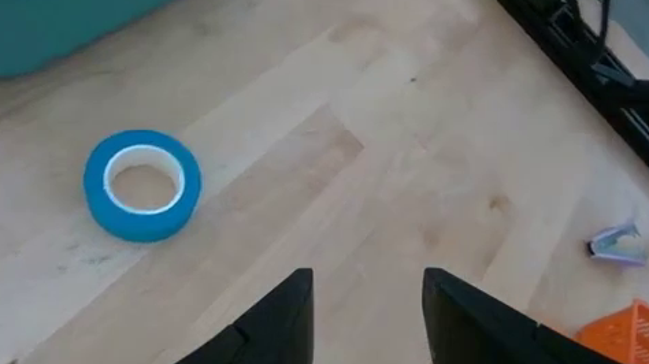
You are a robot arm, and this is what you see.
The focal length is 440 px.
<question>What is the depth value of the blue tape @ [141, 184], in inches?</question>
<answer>Roughly 11in</answer>
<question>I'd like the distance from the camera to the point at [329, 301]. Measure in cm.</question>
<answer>Roughly 29cm</answer>
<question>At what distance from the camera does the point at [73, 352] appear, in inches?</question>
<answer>Roughly 9in</answer>
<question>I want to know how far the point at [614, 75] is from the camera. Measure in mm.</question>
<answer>Roughly 502mm</answer>
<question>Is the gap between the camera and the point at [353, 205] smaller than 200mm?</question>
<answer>No</answer>
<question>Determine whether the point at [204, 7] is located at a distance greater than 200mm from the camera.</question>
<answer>Yes</answer>
